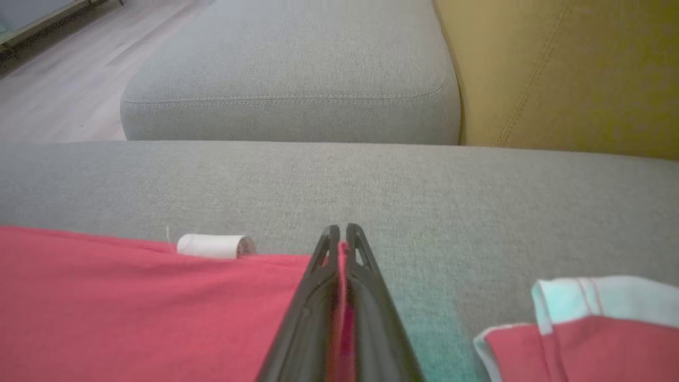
From where this photo was taken, how far away is the yellow backrest at <557, 69>?
Options: 24.6 cm | 15.3 cm
24.6 cm
From where this photo was taken, how far away is the spot at pixel <436, 36>?
Options: 13.0 cm | 42.9 cm | 7.2 cm | 23.6 cm
42.9 cm
From where this photo was taken, how far away is the spot at pixel <462, 283>?
Options: 25.3 cm | 14.2 cm
14.2 cm
